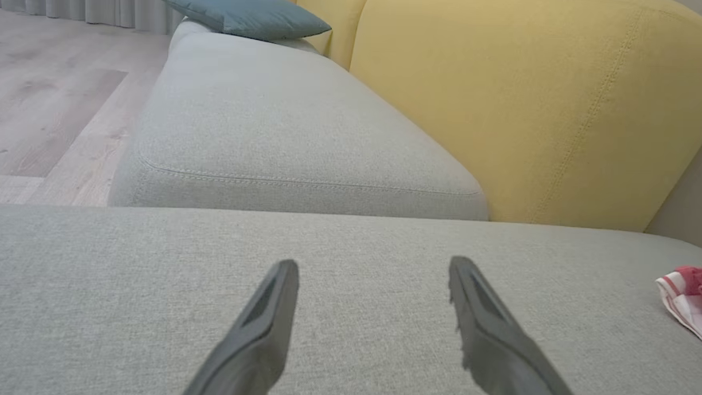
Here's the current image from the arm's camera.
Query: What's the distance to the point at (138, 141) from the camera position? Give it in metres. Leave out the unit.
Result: 0.535
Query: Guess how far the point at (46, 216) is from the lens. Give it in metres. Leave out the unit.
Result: 0.297
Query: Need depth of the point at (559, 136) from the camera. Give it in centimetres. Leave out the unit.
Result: 58.5
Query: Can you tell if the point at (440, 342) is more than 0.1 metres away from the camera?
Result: yep
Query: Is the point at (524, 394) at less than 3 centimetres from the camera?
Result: nope
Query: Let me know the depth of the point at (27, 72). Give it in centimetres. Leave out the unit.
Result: 173.6
